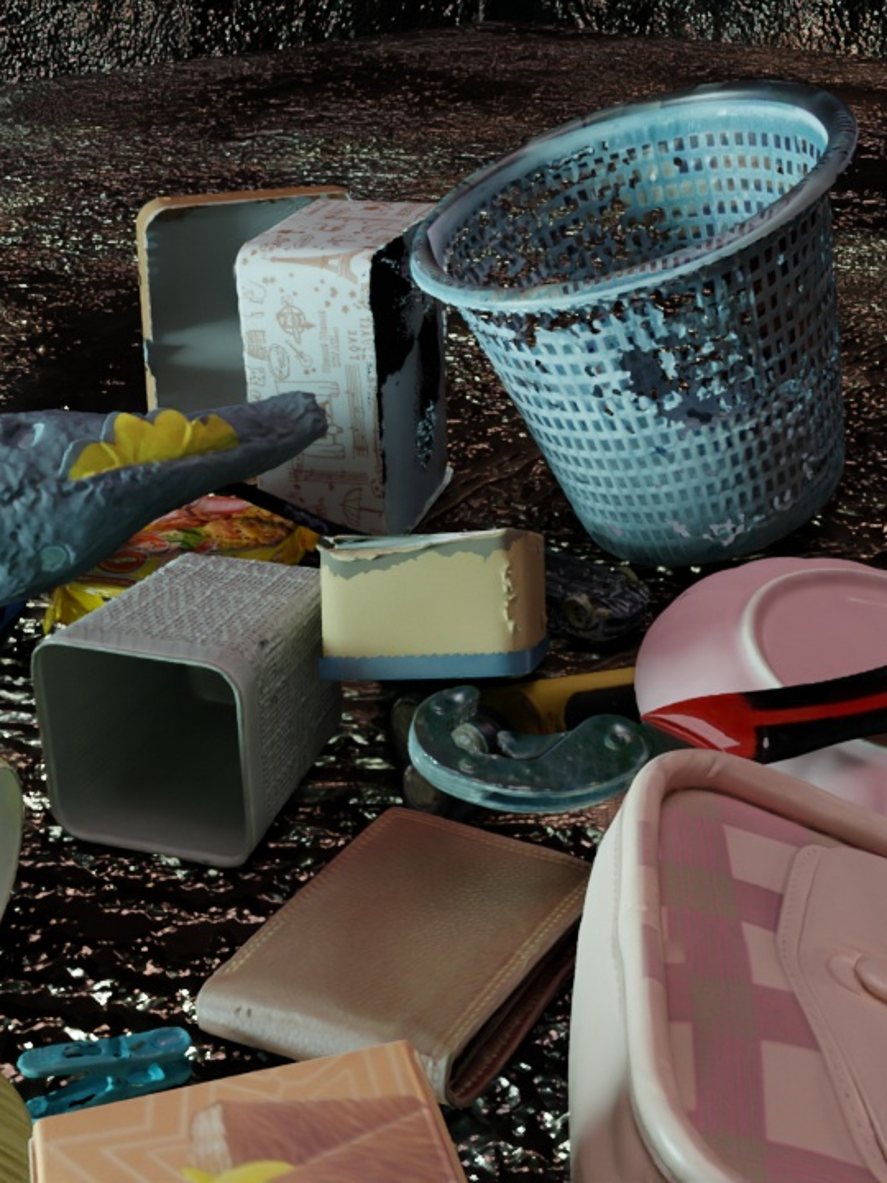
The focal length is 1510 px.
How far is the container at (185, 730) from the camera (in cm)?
62.6
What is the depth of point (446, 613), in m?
0.617
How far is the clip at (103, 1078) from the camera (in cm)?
47.9
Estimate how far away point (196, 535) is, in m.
0.760
